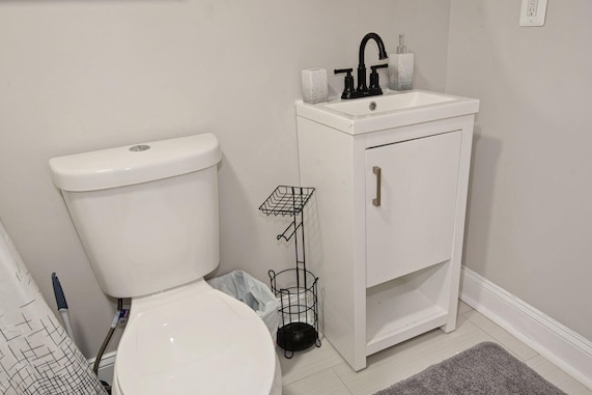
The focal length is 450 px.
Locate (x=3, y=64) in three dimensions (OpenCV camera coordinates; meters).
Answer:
(-0.75, -0.34, 1.17)

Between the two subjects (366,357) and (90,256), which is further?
(366,357)

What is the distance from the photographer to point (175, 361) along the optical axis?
1038mm

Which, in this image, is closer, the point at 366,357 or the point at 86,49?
the point at 86,49

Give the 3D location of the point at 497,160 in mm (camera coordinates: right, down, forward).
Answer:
(726, -135, 1610)

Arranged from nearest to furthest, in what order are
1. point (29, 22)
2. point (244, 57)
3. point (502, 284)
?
point (29, 22) → point (244, 57) → point (502, 284)

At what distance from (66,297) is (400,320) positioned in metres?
1.14

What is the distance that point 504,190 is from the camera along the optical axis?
1.60m

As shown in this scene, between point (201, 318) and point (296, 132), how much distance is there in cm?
71

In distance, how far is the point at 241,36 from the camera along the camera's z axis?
139cm

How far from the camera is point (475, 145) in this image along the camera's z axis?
1.69m

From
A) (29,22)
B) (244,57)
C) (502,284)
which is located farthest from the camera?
(502,284)

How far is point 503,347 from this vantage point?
62.6 inches

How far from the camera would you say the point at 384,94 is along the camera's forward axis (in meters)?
1.59

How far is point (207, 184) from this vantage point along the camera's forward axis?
1307 millimetres

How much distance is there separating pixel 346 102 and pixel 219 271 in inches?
29.3

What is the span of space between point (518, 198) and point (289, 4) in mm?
1013

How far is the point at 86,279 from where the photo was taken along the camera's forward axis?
1.43m

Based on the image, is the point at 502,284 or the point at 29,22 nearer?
the point at 29,22

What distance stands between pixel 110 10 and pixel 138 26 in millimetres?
77

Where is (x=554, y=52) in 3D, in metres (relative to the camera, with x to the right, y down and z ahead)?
(0.78, -0.44, 1.34)

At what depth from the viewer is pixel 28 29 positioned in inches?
46.2

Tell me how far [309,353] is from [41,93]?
1197 mm
